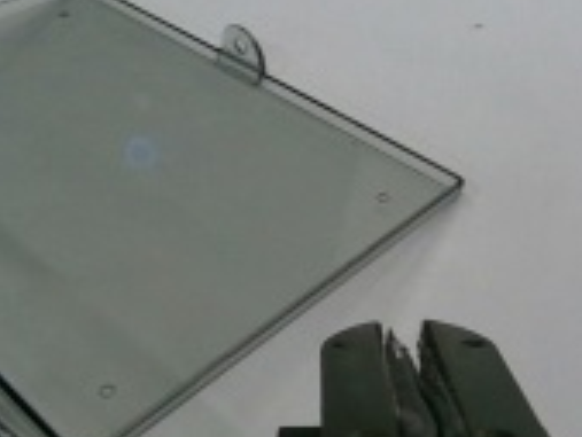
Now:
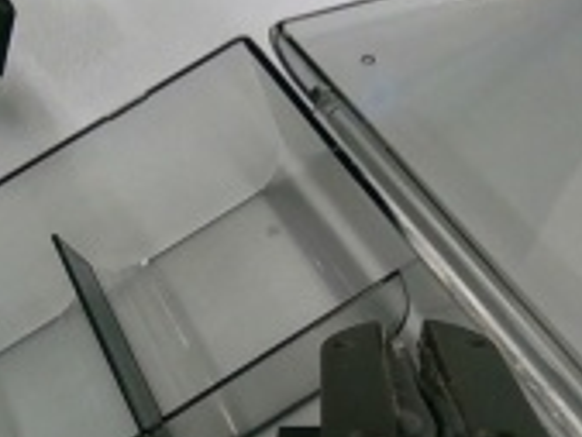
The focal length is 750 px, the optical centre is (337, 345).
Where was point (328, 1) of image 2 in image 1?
out of view
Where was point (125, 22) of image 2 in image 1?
out of view
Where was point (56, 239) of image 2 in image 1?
out of view
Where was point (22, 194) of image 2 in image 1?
out of view
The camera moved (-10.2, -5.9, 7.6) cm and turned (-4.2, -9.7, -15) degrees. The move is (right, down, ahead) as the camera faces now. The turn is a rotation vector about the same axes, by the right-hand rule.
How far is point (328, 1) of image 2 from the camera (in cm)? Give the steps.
Same point in image 1: out of view, so can't triangulate
Estimated depth ≈ 22.5 cm
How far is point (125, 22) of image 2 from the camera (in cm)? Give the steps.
Same point in image 1: out of view, so can't triangulate
Estimated depth ≈ 24.4 cm
